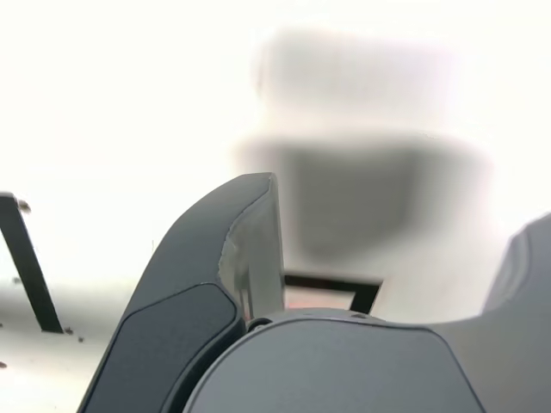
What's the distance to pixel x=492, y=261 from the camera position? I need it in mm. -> 243 mm
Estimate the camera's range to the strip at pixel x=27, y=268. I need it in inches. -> 10.4 in
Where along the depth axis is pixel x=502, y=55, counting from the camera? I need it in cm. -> 17.1 cm
